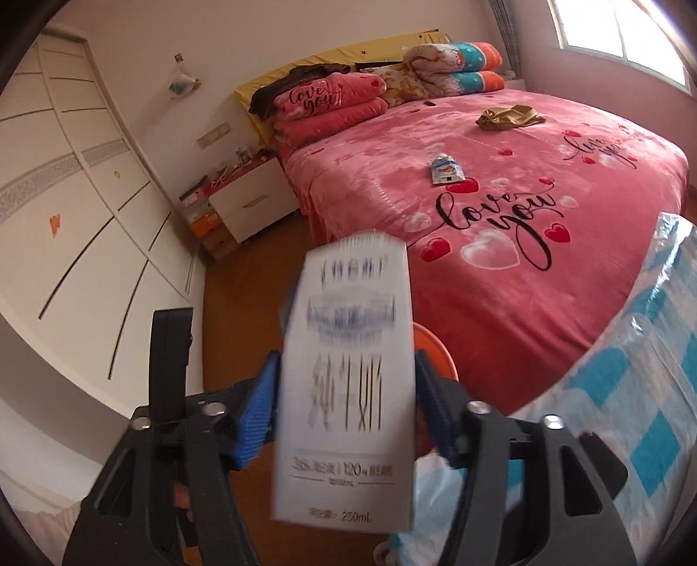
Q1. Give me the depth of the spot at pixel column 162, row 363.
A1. 138 millimeters

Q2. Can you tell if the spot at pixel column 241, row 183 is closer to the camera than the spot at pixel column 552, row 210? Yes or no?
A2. no

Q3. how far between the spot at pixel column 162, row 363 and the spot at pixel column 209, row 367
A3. 1167 millimeters

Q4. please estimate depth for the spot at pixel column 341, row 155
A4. 1004 millimeters

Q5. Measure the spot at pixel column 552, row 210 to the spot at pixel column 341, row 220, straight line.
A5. 548 millimeters

